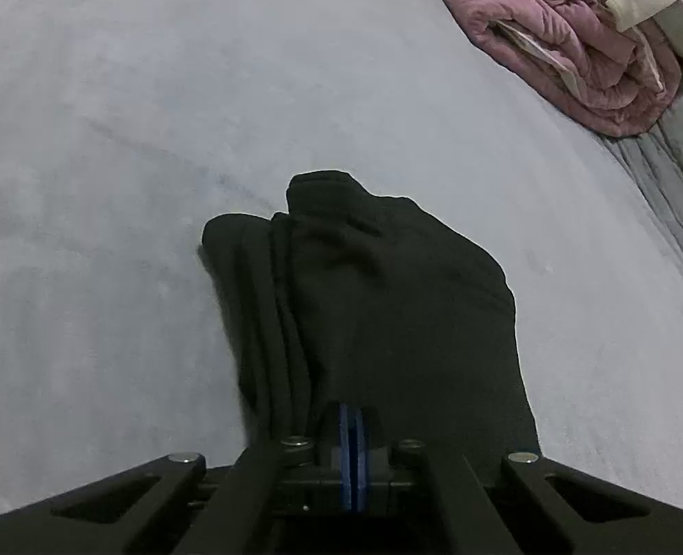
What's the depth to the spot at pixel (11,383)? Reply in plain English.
The spot at pixel (11,383) has a depth from the camera of 0.120 m.
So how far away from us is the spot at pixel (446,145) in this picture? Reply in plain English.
The z-distance from the camera to the spot at pixel (446,145) is 0.406 m.
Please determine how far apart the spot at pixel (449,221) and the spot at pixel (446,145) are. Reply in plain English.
Between the spot at pixel (449,221) and the spot at pixel (446,145), the distance is 0.105 m.
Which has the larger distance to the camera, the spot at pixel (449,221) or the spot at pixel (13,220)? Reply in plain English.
Between the spot at pixel (449,221) and the spot at pixel (13,220), the more distant from the lens is the spot at pixel (449,221).
